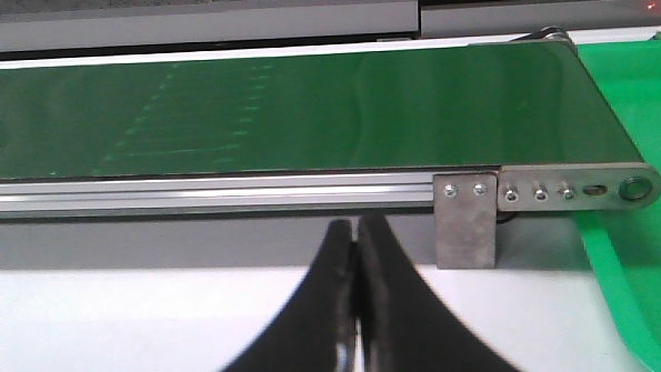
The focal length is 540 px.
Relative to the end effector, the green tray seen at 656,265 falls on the right.
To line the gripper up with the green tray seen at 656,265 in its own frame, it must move 4 inches down.
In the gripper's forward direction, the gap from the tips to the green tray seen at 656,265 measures 6 inches.
